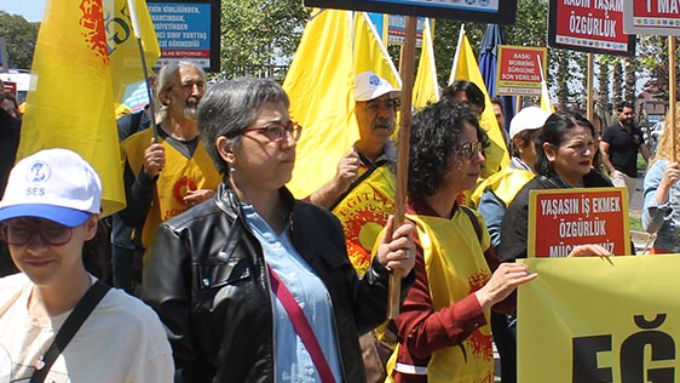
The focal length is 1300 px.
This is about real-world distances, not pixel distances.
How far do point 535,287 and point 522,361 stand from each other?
234mm

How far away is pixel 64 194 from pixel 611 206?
2.45 m

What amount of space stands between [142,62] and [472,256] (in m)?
1.89

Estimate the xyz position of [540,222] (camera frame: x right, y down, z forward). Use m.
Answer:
(0.68, 0.11, 4.39)

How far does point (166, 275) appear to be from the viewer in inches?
129

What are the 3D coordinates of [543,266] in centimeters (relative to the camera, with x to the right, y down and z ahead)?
(64, 23, 407)

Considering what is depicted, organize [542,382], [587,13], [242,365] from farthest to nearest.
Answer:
[587,13] → [542,382] → [242,365]

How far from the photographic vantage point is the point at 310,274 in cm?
336

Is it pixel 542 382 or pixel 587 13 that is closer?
pixel 542 382

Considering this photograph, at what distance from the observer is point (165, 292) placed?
3272 mm

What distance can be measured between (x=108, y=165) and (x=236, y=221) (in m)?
1.83

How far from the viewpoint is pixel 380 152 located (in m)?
6.03

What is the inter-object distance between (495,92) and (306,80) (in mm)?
5815

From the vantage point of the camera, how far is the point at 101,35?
202 inches

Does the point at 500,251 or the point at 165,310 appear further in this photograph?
the point at 500,251

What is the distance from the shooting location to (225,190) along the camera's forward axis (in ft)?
11.1

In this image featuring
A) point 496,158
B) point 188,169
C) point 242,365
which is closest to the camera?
point 242,365

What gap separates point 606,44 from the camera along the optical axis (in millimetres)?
11761

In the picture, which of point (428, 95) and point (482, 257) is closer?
point (482, 257)

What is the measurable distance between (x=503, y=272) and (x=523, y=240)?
3.98 ft

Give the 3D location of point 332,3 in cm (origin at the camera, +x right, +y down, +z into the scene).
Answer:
(-2, -57, 396)

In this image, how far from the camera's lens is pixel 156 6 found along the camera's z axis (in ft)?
36.1

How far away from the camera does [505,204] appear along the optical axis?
267 inches
